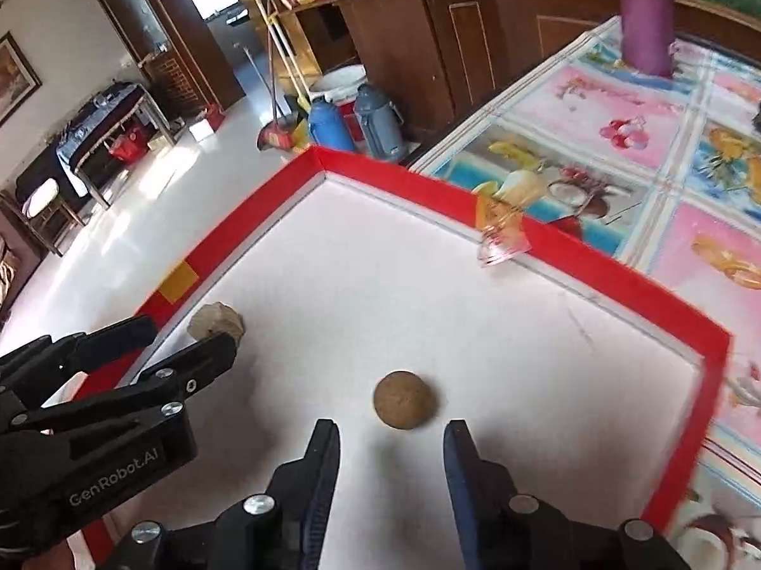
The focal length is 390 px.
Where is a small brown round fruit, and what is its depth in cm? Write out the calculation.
Location: (403, 399)
Opposite edges: (381, 379), (424, 422)
Apparent size = sqrt((424 - 381)^2 + (422 - 379)^2) = 61 px
Actual size ≈ 2.3 cm
Depth = focal length * actual size / apparent size = 390 * 2.3 / 61 = 14.7 cm
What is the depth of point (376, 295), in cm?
19.5
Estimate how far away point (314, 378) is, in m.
0.178
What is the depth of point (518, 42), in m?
1.028
